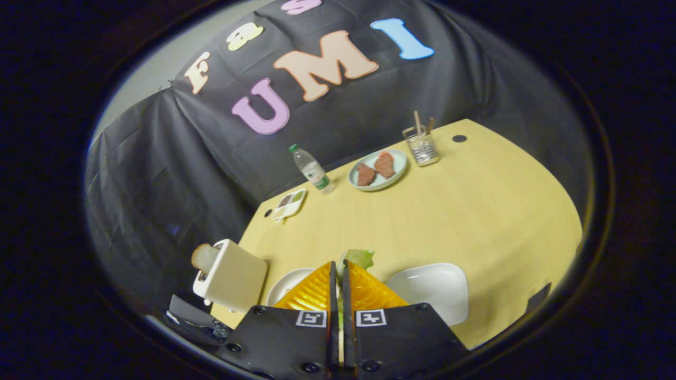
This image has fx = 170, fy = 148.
> How far back from the lens is the yellow table at pixel (465, 211)? A rough figure will do. Don't use digits.
three hundred thirteen millimetres
> How far is the white plate at pixel (288, 285) from where the picture was taken? A rough figure will do. Don't use digits.
three hundred fifty-eight millimetres
> How far apart, point to point, are the white plate at pixel (288, 285) and the small sauce dish at pixel (289, 205)? A rough figure will do. Don't use digits.
four hundred thirty-six millimetres
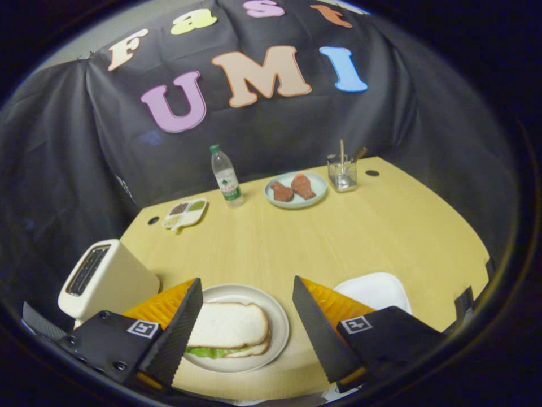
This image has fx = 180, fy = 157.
> How far back from the lens is the round plate at pixel (279, 330)? A rough figure will do. Don't use digits.
two hundred twenty-seven millimetres
> How far is the white toaster at pixel (106, 280) from where the picture was taken? A rough figure will do. Don't use digits.
one hundred ninety-two millimetres
> How far apart, point to point, are the white tray at pixel (375, 289) and the white toaster at pixel (106, 280)? A rough figure will do. Don't use digits.
four hundred seventy-eight millimetres
